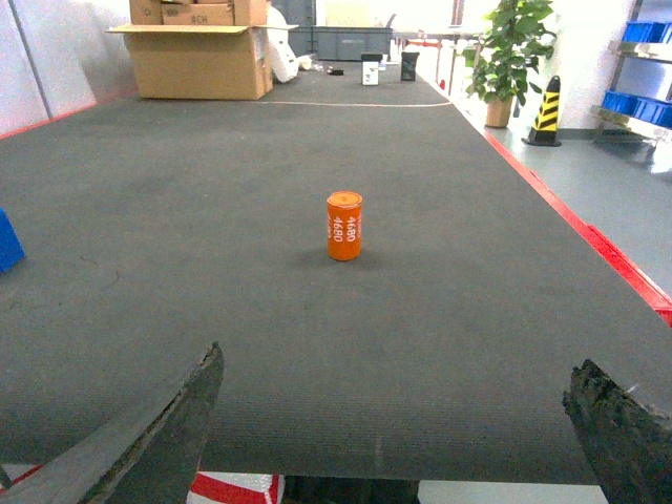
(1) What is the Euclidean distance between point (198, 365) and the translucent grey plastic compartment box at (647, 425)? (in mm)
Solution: no translucent grey plastic compartment box visible
(2) Does the photo show an orange cap?
Solution: yes
